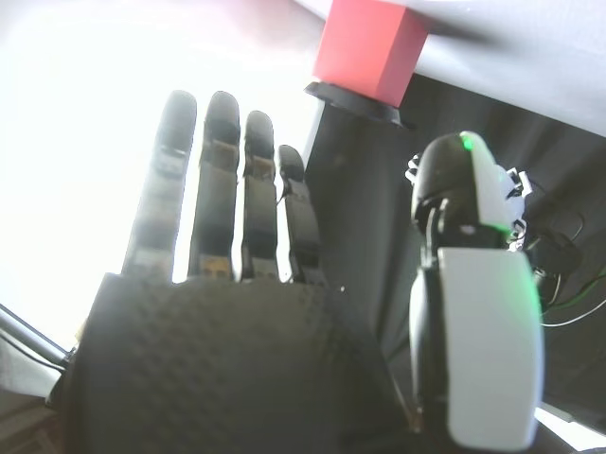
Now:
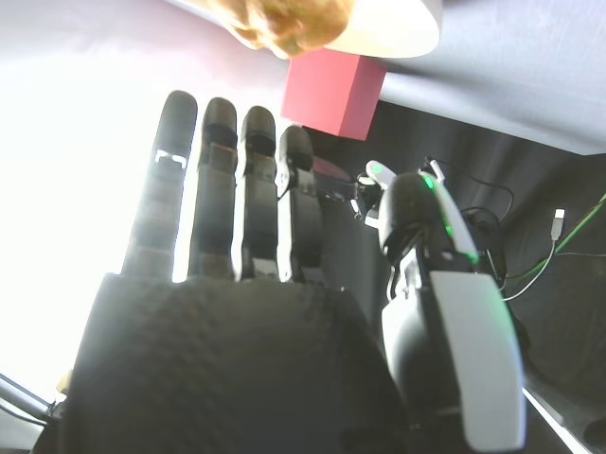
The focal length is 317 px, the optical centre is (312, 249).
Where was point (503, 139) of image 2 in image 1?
[539, 122]
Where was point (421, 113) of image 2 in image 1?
[455, 90]
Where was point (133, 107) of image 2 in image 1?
[158, 59]
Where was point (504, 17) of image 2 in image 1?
out of view
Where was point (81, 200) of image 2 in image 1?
[103, 154]
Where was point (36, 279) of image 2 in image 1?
[56, 230]
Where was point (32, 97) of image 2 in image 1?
[58, 42]
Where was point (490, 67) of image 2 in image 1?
[551, 25]
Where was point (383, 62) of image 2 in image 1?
[427, 20]
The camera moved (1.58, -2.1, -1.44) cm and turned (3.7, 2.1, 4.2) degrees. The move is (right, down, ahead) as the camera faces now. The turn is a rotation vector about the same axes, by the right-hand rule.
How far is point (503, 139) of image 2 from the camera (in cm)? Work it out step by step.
Match in image 1: (539, 122)
Lens distortion: too large to triangulate
Depth ~ 105.2 cm
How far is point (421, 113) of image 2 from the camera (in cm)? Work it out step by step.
Match in image 1: (455, 90)
Lens distortion: small
With the camera's turn undone = (455, 90) rotated by (-3.7, -2.1, -4.2) degrees = (427, 108)
Shift in x = 427 - 421 = 6 px, too small to triangulate
Depth ~ 114.6 cm
